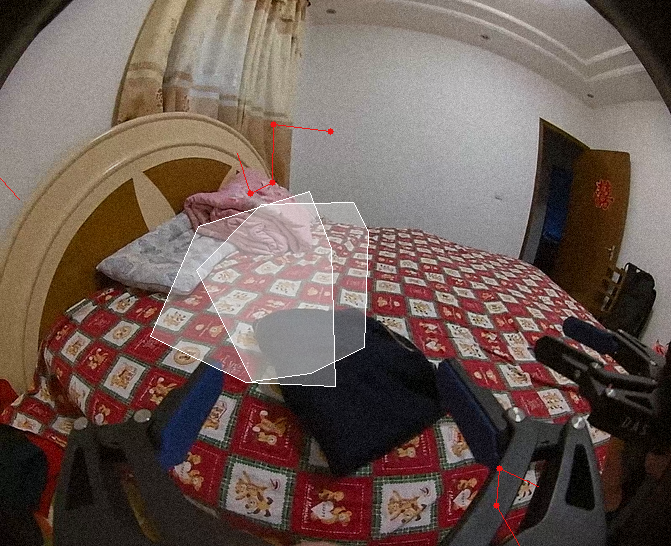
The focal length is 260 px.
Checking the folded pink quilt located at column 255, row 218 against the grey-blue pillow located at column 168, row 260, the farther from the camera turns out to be the folded pink quilt.
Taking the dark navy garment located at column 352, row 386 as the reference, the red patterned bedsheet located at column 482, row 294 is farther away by 0.483 m.
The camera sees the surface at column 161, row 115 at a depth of 0.588 m.
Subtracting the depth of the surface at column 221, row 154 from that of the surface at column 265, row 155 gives 0.515 m.
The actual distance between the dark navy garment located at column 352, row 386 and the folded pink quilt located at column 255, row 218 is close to 0.733 m.
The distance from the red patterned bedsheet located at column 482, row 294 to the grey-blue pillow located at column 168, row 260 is 1.035 m.
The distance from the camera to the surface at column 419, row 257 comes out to 1.109 m.
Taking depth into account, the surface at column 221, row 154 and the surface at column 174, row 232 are 0.478 m apart.
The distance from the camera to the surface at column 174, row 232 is 0.789 m.
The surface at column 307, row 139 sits 2.018 m from the camera.
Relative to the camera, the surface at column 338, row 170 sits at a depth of 2.123 m.
